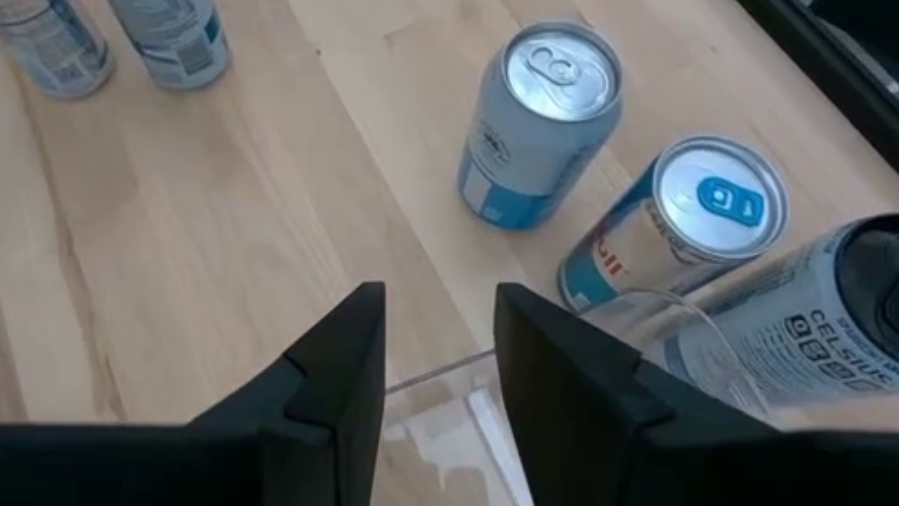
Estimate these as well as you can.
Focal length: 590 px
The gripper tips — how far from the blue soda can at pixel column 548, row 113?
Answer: Around 16.3 centimetres to the blue soda can at pixel column 548, row 113.
